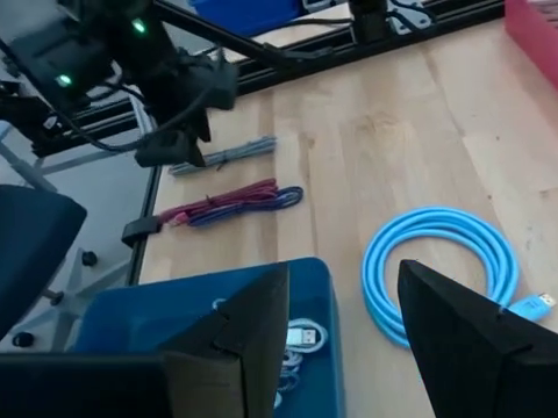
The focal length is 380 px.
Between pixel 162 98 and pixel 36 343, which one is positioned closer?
pixel 162 98

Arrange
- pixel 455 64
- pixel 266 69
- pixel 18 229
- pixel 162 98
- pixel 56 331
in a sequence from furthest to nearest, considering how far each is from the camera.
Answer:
pixel 56 331 → pixel 18 229 → pixel 266 69 → pixel 455 64 → pixel 162 98

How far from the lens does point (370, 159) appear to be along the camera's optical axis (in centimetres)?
46.4

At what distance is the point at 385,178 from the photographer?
440 mm

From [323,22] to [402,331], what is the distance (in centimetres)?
56.8

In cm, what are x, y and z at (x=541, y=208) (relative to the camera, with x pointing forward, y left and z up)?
(35.2, -25.9, 0.1)

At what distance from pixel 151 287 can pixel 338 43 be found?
1.556ft

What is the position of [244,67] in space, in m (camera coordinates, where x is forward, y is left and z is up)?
(0.650, 0.057, 0.241)

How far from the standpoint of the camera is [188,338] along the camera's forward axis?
6.3 cm

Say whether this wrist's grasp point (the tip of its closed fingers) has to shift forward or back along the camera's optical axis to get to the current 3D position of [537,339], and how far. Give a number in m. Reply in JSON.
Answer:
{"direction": "back", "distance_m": 0.049}

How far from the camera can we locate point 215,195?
522 millimetres

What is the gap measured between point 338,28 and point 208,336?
25.63 inches

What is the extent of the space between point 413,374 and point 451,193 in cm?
19.4

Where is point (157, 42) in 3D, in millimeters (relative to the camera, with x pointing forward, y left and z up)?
(390, 122, 168)

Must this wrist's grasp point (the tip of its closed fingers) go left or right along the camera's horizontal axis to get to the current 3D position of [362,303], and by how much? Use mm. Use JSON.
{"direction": "right", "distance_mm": 63}

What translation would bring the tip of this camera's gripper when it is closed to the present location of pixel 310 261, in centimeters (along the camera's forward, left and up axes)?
(23.0, -1.1, -2.8)

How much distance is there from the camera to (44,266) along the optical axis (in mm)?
1099

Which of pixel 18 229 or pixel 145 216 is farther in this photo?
pixel 18 229

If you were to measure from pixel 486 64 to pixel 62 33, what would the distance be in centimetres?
49.3

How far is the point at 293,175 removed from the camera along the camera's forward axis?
0.494 metres

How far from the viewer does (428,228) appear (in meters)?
0.381

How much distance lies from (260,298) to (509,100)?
486 mm

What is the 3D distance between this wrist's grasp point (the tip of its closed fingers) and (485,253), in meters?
0.297

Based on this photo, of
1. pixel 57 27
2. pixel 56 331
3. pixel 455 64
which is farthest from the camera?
pixel 56 331

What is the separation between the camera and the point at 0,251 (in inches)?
43.88

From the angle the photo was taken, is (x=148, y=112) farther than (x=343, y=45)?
No

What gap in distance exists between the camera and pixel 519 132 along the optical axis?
40.9 cm
